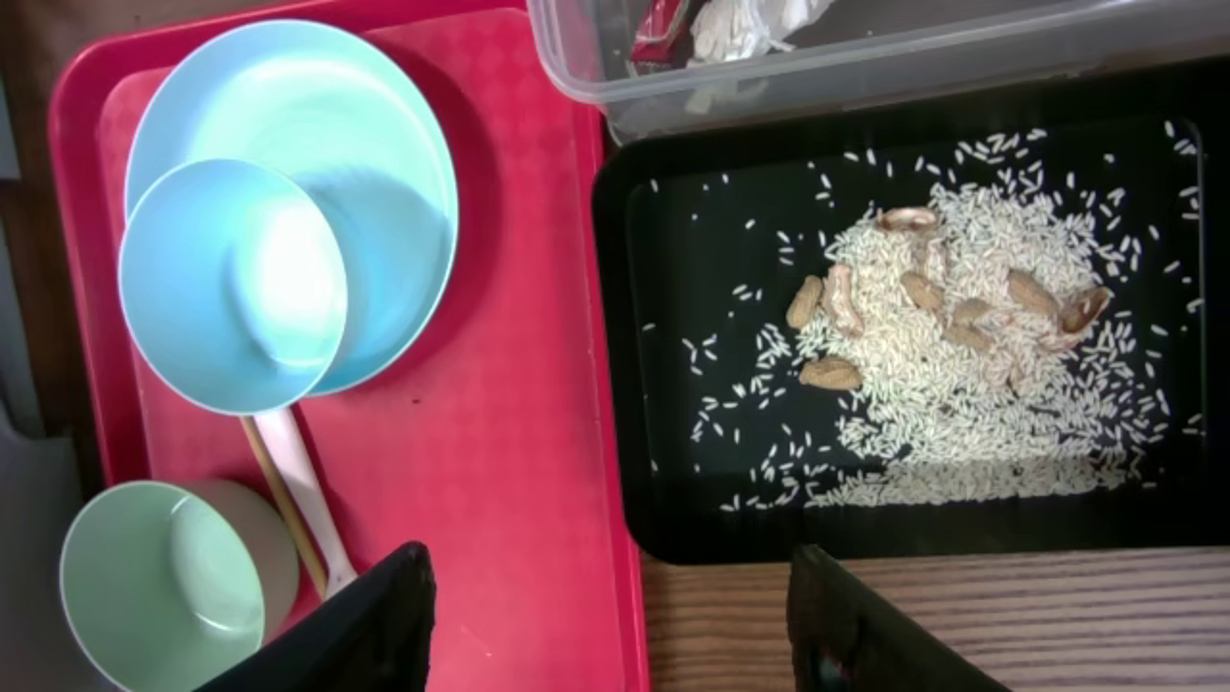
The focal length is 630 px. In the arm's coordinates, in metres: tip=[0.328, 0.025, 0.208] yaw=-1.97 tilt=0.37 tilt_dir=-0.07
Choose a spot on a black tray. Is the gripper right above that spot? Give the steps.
Black tray: at (637, 385)
Spot straight below the gripper: (665, 381)
Offset right in the image ≈ -0.014 m
Offset up in the image ≈ -0.001 m
Image right, in the arm's axes = (cos(yaw), sin(yaw)) = (cos(-1.97), sin(-1.97)) = (-0.389, -0.921)
Image up, in the arm's axes = (-sin(yaw), cos(yaw)) = (0.921, -0.389)
Move = offset right · image right + offset up · image up = -0.014 · (-0.389, -0.921) + (-0.001) · (0.921, -0.389) = (0.005, 0.013) m
New position = tip + move = (0.328, 0.025) + (0.005, 0.013) = (0.333, 0.038) m
Length of the move = √(0.005² + 0.013²) = 0.014 m
Lined up (within 0.02 m)? 0.014 < 0.02, so yes
